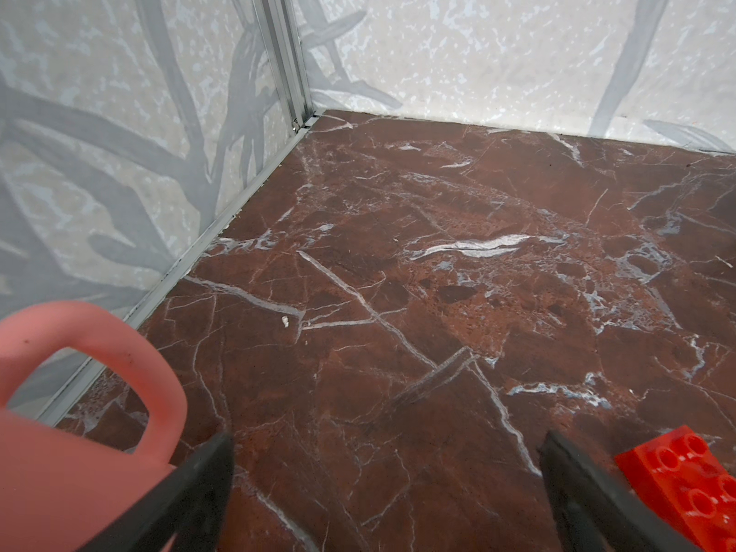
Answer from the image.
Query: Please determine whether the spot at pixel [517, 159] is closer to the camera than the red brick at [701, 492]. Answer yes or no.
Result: No.
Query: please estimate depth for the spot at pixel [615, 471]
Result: Estimated at 14.8 cm.
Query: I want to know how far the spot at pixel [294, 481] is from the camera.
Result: Roughly 16.1 cm from the viewpoint.
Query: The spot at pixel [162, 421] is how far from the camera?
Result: It's 15.7 cm away.
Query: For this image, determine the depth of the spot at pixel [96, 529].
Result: Estimated at 9.6 cm.
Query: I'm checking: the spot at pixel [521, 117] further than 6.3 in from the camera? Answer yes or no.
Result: Yes.
